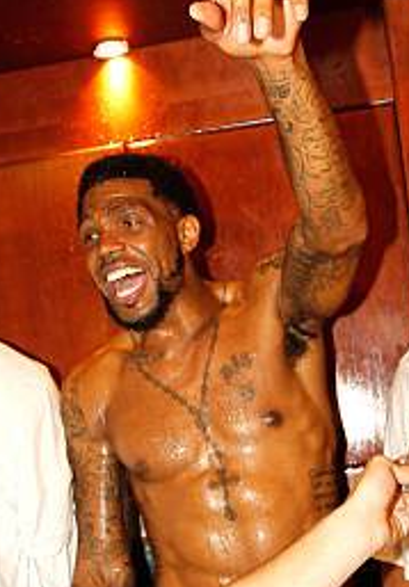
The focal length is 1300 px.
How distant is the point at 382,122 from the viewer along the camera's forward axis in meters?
3.44

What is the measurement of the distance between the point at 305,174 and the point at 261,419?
23.2 inches

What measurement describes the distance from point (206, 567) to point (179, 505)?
0.48ft

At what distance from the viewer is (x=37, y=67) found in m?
3.59

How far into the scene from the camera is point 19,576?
8.75ft

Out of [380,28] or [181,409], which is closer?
[181,409]

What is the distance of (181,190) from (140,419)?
0.56m

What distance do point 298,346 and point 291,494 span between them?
12.7 inches

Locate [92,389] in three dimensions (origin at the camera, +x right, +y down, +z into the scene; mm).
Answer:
(-255, 219, 2958)

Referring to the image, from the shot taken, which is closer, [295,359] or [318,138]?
[318,138]

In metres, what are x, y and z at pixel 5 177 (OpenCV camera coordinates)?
(-0.54, -0.31, 3.58)

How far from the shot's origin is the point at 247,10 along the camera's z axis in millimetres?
2112

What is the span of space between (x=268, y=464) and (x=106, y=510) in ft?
1.24

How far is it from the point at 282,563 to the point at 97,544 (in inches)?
58.2

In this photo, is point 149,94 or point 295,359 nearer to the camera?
point 295,359

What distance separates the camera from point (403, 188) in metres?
3.41

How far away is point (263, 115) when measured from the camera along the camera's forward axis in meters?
3.49

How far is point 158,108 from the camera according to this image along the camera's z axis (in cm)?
353

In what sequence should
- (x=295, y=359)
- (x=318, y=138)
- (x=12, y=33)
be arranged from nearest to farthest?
1. (x=318, y=138)
2. (x=295, y=359)
3. (x=12, y=33)

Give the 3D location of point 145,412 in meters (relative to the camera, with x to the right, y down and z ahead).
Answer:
(-0.13, 0.26, 2.86)

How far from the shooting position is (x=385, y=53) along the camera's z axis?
346cm

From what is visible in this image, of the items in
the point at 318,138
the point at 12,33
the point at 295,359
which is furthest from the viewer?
the point at 12,33

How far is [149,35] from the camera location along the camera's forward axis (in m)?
3.47
